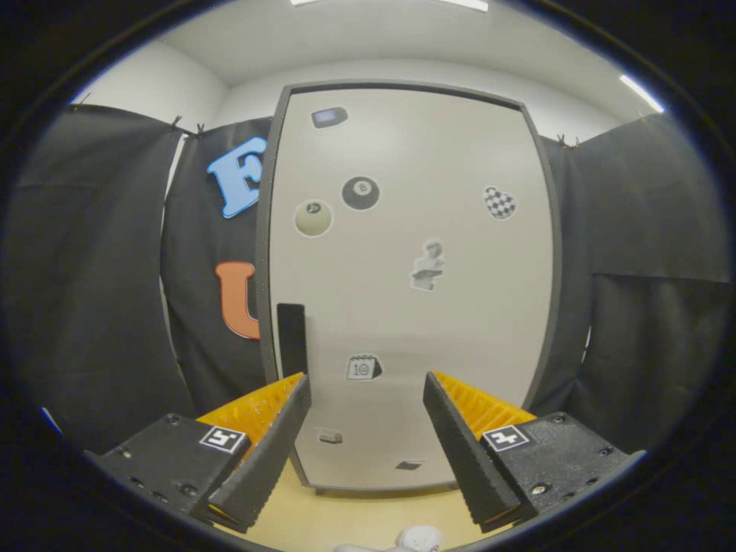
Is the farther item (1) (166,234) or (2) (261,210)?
(1) (166,234)

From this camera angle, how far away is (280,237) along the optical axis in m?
0.28

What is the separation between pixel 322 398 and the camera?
291 millimetres

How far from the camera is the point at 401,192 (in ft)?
0.89

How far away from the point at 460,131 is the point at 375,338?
12.70 inches

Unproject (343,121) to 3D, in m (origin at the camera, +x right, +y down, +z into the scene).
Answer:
(-0.030, -0.232, 0.268)

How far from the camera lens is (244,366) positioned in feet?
2.74

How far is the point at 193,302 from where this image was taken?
0.86m

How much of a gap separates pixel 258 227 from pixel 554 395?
1.32 meters

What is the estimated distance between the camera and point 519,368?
0.28 meters

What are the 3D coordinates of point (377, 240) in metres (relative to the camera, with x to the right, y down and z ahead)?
(0.011, -0.045, 0.275)

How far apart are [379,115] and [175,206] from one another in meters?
1.08

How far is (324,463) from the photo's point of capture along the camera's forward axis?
0.31 metres

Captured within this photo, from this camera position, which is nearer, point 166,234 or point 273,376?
point 273,376

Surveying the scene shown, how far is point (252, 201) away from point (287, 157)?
66.4 centimetres

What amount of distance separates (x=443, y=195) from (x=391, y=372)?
249 mm

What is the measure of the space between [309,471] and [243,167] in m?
1.12

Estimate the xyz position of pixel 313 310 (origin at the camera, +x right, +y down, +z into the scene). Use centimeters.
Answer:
(-6.2, 4.6, 28.3)

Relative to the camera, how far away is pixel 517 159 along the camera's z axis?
0.852ft

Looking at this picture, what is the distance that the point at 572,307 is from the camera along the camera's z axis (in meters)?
0.79

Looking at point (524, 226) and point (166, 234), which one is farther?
point (166, 234)
